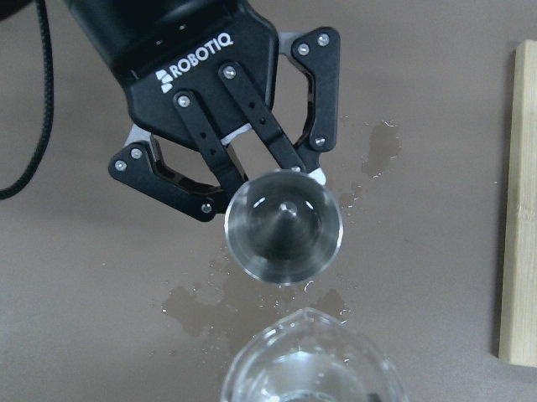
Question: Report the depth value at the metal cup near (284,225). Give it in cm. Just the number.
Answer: 18.4

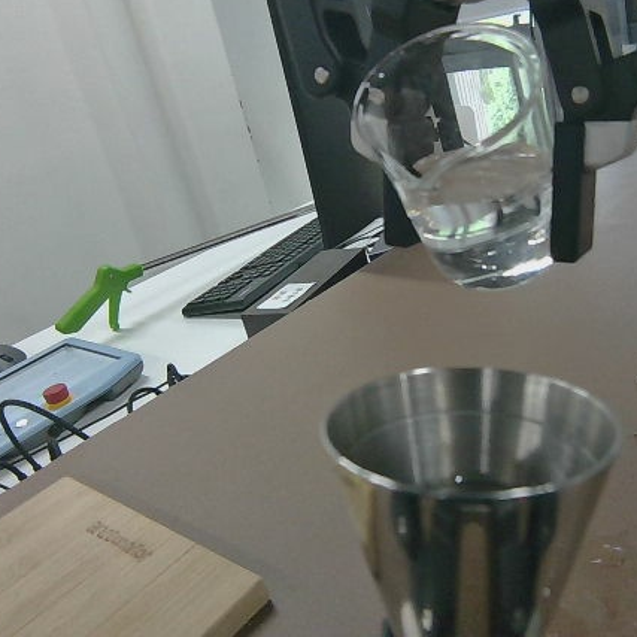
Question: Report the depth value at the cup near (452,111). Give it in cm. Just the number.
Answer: 16.8

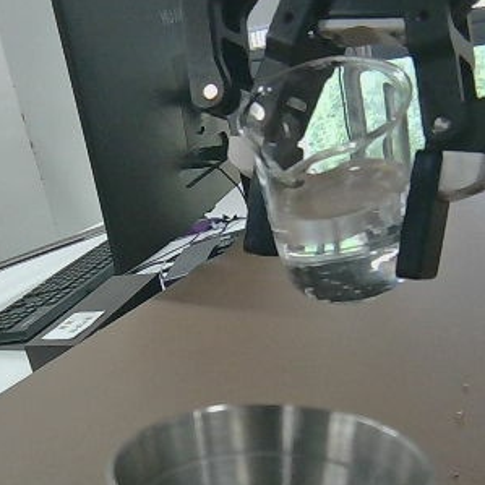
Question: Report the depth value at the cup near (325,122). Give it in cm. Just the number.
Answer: 20.8

